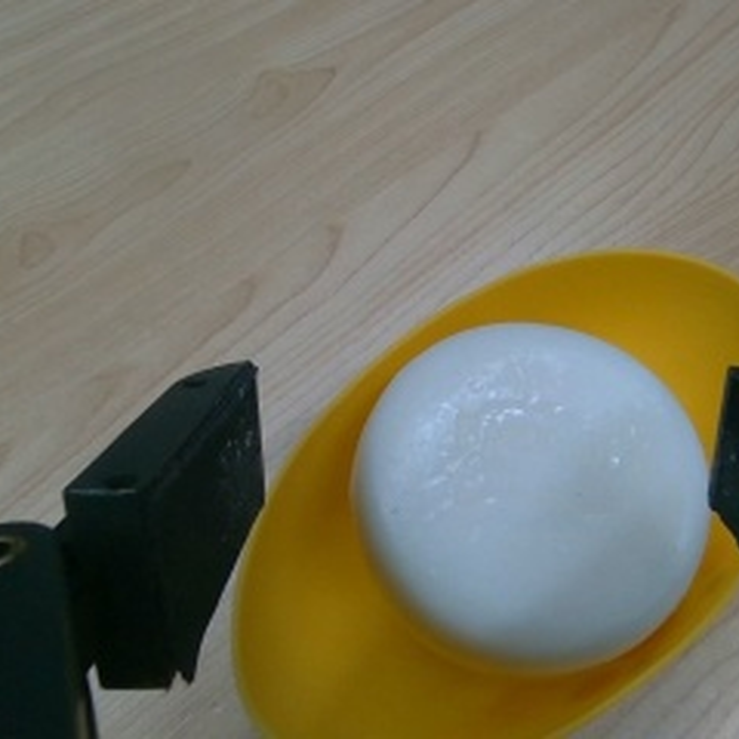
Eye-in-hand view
Operator: Which side of the white ball do I nudge, right or left, so it ends up closer to the middle of the image?
Robot: right
Operator: If the robot kept only the left half of the image, would the white ball still be visible?
Robot: no
